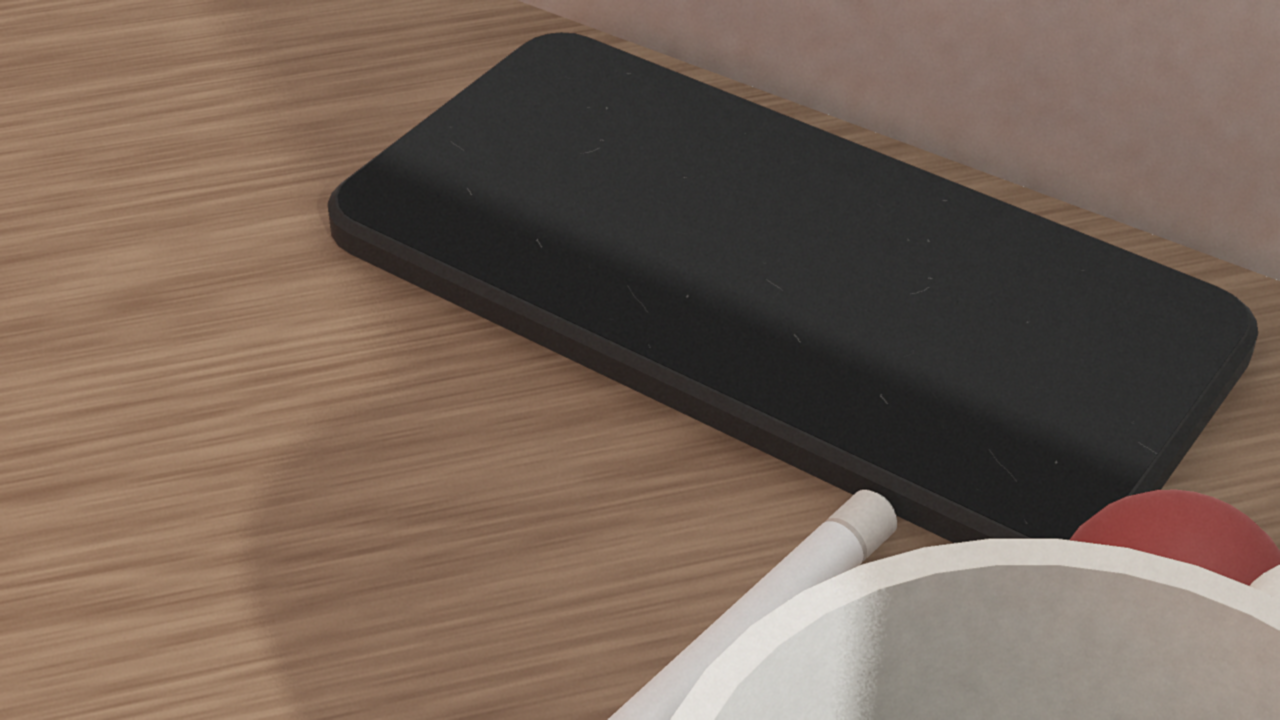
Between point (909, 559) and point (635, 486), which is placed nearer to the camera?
point (909, 559)

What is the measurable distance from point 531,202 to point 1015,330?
0.295 ft

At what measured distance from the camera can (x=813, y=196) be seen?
378mm

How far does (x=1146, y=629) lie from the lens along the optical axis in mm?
180

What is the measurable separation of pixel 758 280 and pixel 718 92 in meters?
0.056

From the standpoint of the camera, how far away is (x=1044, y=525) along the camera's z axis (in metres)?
0.318

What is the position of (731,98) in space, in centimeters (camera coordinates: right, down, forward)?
(1.8, -5.0, 40.1)

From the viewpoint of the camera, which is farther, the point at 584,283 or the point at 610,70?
the point at 610,70

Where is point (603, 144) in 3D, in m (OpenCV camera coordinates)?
(-0.007, -0.040, 0.390)

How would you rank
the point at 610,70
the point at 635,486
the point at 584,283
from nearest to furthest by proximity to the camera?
1. the point at 635,486
2. the point at 584,283
3. the point at 610,70

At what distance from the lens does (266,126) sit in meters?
0.408

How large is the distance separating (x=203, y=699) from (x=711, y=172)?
0.139 m

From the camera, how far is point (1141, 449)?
0.331 metres

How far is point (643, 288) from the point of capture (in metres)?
0.359

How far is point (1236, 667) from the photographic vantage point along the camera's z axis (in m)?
0.178

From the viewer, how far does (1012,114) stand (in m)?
0.386

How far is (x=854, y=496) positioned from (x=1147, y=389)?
0.055 m

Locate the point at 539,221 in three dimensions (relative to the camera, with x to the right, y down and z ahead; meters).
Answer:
(-0.018, -0.025, 0.373)

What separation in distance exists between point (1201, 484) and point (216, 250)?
0.584 ft

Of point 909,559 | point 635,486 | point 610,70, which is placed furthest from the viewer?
point 610,70

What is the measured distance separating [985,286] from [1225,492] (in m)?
0.054

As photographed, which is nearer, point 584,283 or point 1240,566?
point 1240,566

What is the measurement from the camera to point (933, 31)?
0.385 m
